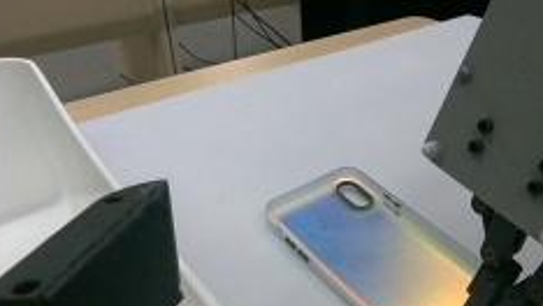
**Can you tell me which is farther away, the spot at (54, 114) or the spot at (298, 86)?**
The spot at (298, 86)

**For the spot at (45, 165) and the iridescent phone case @ (386, 263), whose distance to the camera is larger?**
The spot at (45, 165)

**What is the range offset of the spot at (344, 133) behind the spot at (126, 274) in mm?**
333 mm

**Is the spot at (437, 75) nearer to the camera than the spot at (68, 165), or the other way round?**
The spot at (68, 165)

**From the iridescent phone case @ (386, 263), how far is the spot at (437, 75) in mm?**
283 mm

